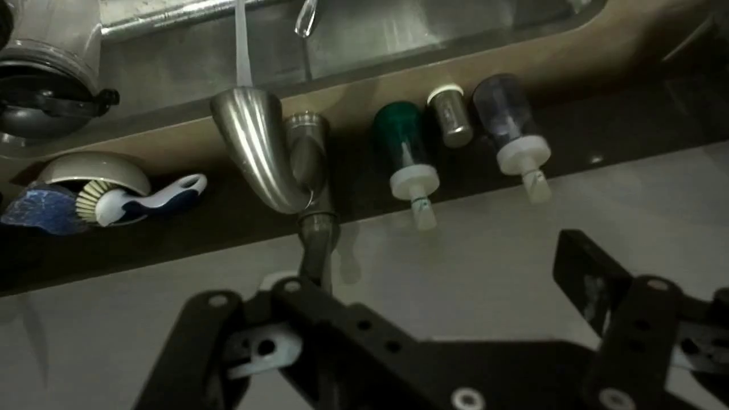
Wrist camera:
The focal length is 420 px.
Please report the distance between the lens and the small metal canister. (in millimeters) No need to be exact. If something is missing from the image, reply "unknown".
514
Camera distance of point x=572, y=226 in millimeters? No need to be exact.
554
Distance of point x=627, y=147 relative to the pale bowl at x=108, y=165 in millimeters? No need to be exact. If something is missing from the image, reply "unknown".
684
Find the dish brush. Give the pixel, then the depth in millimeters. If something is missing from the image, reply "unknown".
x=114, y=208, 541 mm
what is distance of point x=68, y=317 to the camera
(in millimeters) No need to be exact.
587
